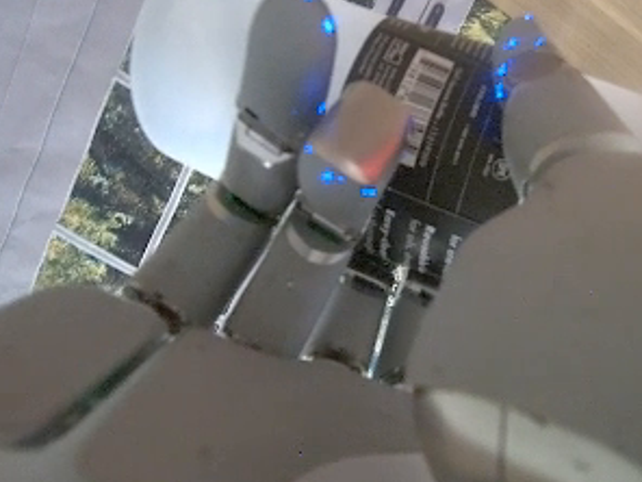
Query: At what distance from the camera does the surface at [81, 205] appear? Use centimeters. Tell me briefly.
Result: About 68.2 cm from the camera.
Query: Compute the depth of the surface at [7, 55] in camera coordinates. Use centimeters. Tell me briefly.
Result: The depth is 65.8 cm.
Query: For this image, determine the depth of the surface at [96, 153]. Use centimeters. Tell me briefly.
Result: 66.5 cm.
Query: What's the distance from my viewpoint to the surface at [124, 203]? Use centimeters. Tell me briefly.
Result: Roughly 67.2 cm.
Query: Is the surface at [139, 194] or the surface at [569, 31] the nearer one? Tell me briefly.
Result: The surface at [569, 31], it seems.
